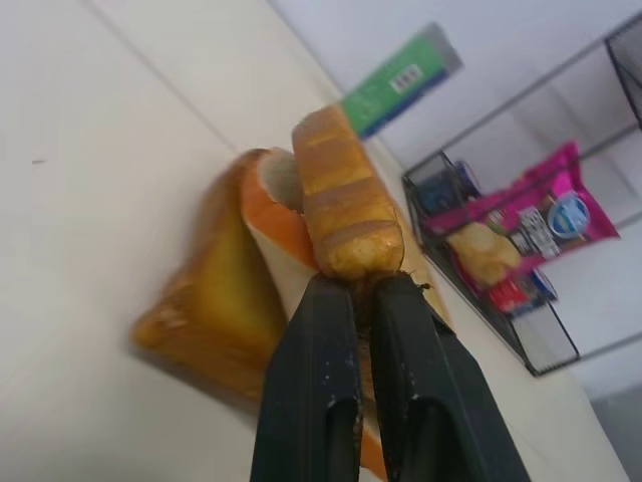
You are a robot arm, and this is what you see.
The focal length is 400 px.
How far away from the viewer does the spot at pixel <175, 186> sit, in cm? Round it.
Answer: Roughly 19 centimetres.
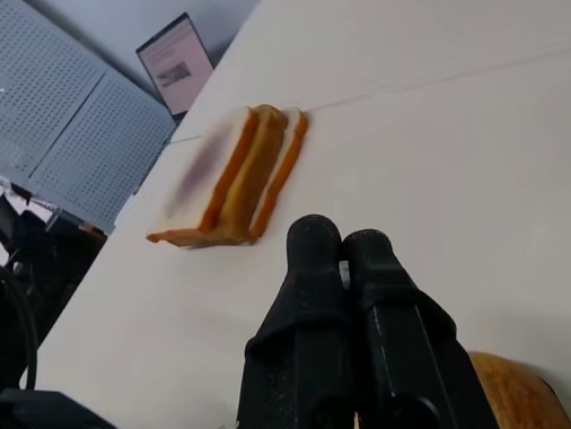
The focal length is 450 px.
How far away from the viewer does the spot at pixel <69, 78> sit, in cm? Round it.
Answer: Roughly 136 centimetres.
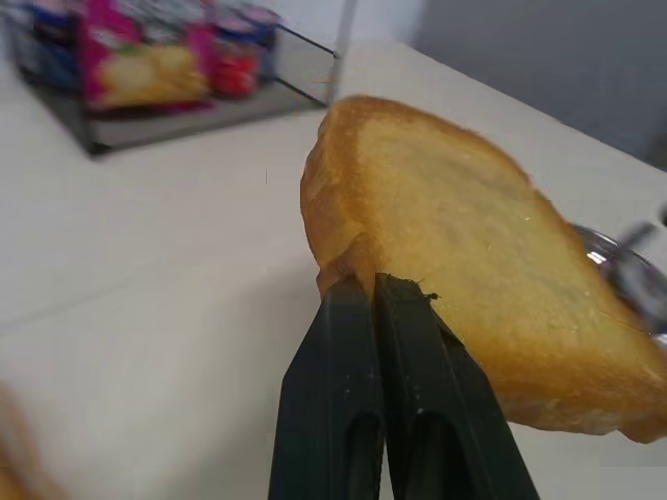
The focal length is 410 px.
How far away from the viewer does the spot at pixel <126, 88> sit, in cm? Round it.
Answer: Roughly 38 centimetres.
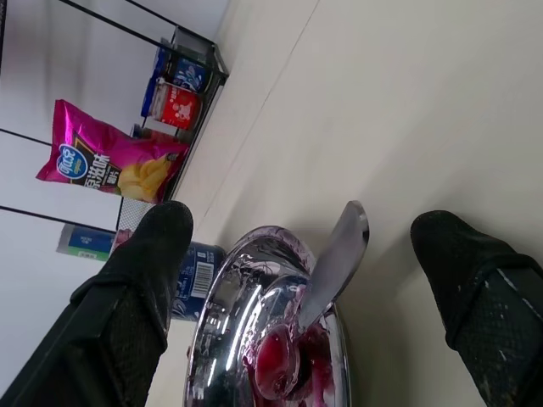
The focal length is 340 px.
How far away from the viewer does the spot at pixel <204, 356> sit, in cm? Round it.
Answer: Roughly 20 centimetres.
